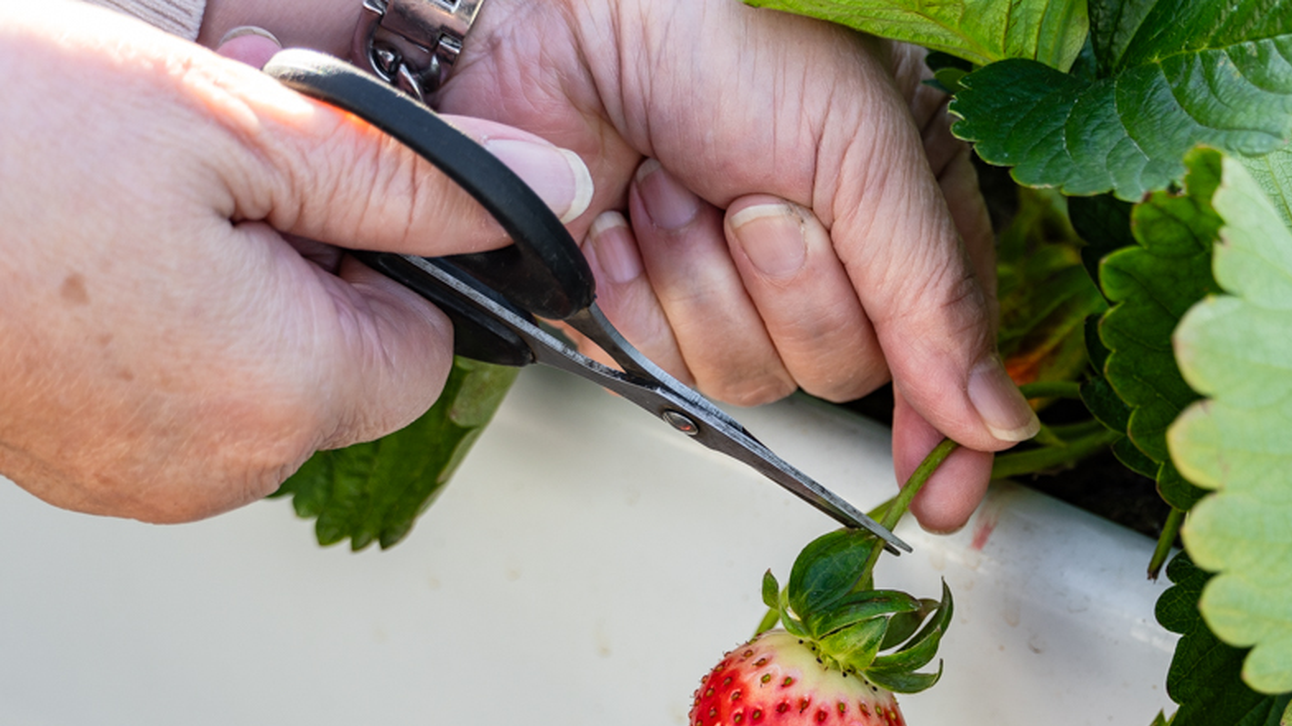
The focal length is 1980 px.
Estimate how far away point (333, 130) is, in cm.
28.4
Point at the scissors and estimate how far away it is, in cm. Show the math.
Pixel: (530, 282)
Opposite edges: (278, 55), (906, 549)
Apparent size = √((906 - 278)² + (549 - 55)²) = 799 px
True size ≈ 12.4 cm
Depth = focal length × true size / apparent size = 1980 × 12.4 / 799 = 30.7 cm
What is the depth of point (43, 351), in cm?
28.4
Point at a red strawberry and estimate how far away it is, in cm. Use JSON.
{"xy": [810, 723], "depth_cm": 31.2}
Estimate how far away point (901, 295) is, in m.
0.34
